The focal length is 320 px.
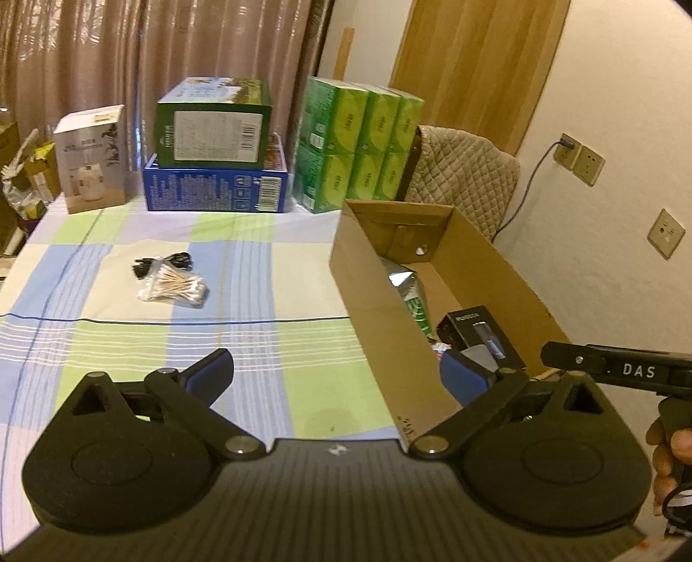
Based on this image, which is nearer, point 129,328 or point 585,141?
point 129,328

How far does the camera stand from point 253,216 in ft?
2.003

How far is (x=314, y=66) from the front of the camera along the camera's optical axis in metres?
1.268

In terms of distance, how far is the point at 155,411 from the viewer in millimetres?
81

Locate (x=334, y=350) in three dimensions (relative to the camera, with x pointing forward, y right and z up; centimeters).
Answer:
(42.7, -0.5, -10.2)

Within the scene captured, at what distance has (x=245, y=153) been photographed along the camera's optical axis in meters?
0.535

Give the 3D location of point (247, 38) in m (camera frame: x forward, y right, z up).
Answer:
(1.122, -0.408, 1.059)

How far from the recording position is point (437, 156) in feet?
2.582

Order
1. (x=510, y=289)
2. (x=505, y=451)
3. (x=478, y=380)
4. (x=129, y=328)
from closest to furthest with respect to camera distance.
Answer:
(x=505, y=451) → (x=478, y=380) → (x=129, y=328) → (x=510, y=289)

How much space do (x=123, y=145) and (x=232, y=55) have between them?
103.0 cm

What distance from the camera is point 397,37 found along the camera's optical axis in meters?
0.623

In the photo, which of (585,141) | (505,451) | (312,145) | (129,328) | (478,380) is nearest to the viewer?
(505,451)

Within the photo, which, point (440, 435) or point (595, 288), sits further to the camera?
point (595, 288)

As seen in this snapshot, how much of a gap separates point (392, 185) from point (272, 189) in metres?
0.306

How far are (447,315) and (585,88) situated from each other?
0.817 metres

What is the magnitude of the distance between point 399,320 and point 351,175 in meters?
0.415

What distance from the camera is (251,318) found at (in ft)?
1.423

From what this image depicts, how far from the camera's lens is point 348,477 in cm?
5.1

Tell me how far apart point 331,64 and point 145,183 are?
94.7 cm

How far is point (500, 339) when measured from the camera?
0.433 metres

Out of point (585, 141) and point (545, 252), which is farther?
point (545, 252)

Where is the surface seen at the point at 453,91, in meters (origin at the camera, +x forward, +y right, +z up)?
(0.718, 0.304, 0.486)

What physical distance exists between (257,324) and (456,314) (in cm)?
28.7
